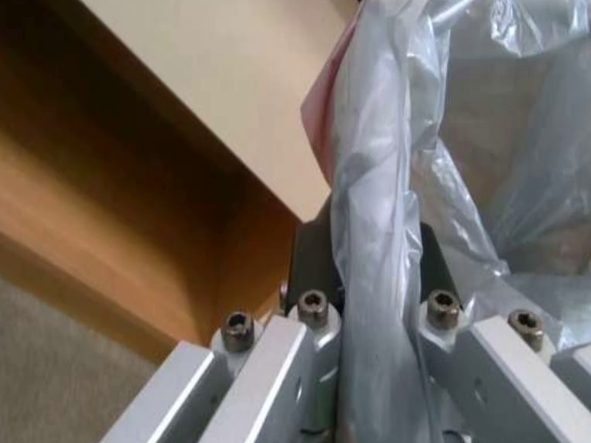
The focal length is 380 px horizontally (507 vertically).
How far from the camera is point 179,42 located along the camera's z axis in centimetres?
29.8

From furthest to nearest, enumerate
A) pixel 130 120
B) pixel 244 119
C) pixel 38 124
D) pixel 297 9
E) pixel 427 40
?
pixel 130 120 → pixel 38 124 → pixel 244 119 → pixel 297 9 → pixel 427 40

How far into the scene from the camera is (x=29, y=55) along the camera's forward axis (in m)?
0.498

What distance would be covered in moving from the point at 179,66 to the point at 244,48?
0.054 meters

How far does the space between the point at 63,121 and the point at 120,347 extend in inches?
8.92

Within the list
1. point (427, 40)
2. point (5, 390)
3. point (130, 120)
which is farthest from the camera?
point (130, 120)

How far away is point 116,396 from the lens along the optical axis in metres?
0.467

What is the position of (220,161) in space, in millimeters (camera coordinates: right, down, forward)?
(-137, -83, 709)

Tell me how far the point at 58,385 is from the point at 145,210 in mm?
187

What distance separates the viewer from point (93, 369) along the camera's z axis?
0.460 m

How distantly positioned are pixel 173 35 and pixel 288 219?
0.207 meters

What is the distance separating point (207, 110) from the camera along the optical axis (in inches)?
12.95

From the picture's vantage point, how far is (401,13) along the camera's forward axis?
4.83 inches

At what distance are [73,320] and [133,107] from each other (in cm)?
26.3

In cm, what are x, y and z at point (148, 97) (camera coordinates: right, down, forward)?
(-24.2, -15.5, 63.7)

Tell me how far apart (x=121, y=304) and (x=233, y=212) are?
193 mm

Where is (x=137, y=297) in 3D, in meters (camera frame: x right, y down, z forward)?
(-0.188, 0.068, 0.465)

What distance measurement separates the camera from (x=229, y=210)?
1.976 ft

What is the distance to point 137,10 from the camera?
28.5 cm

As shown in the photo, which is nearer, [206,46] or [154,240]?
[206,46]

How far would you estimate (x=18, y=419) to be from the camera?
38.9cm

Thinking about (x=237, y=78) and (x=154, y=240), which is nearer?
(x=237, y=78)

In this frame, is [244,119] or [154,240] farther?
[154,240]
